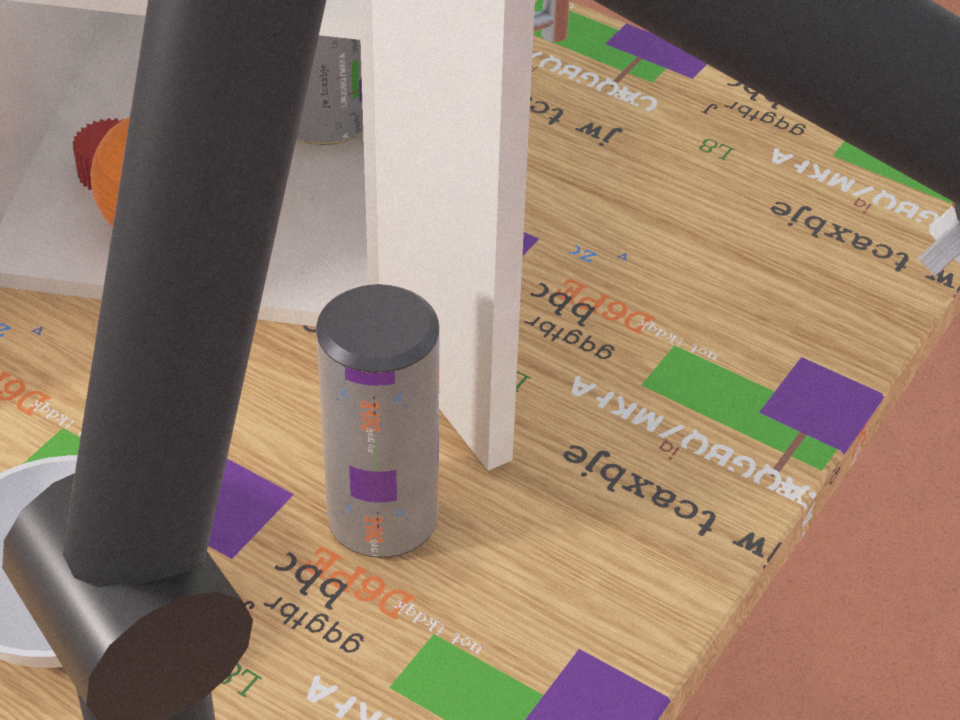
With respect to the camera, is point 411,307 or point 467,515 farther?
point 467,515

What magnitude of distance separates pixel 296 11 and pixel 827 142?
66.1 cm

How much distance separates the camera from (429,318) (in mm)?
811

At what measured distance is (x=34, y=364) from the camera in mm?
973

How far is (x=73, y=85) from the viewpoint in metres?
1.118

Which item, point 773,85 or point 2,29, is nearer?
point 773,85

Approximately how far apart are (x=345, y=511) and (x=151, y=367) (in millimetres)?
313

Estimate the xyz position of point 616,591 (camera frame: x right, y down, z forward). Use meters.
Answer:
(0.063, 0.108, 0.878)

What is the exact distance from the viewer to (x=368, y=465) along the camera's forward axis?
0.837m

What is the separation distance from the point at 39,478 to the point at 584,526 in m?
0.258

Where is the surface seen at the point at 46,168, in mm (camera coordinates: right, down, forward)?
(-244, -108, 1064)

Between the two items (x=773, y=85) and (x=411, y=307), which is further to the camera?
(x=411, y=307)

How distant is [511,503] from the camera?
0.914 metres

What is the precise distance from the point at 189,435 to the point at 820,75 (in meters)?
0.219

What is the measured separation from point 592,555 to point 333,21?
276mm

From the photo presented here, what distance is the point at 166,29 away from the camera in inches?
19.85

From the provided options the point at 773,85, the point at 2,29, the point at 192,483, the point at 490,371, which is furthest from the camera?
the point at 2,29

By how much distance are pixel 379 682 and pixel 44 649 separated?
0.150 m

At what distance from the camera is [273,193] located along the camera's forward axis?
0.541m

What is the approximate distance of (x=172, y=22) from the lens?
0.502 metres

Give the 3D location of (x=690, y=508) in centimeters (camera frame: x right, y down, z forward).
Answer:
(10.2, 7.2, 91.4)

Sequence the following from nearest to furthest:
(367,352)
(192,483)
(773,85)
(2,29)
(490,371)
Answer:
(773,85)
(192,483)
(367,352)
(490,371)
(2,29)

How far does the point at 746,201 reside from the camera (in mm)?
1073
